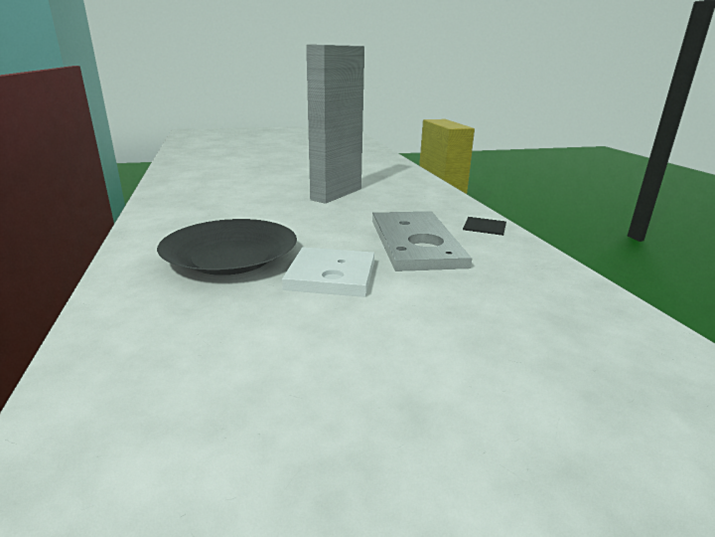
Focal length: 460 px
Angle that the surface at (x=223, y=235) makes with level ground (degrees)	27 deg
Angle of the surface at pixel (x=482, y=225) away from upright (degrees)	90 deg
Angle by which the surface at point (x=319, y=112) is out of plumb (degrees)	0 deg
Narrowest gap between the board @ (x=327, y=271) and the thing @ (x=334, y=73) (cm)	23 centimeters
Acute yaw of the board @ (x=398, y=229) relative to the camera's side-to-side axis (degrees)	83 deg
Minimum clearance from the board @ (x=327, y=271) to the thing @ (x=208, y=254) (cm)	1 centimeter
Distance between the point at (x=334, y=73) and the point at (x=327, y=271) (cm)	38 centimeters
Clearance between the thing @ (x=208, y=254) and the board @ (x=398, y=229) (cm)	12 centimeters
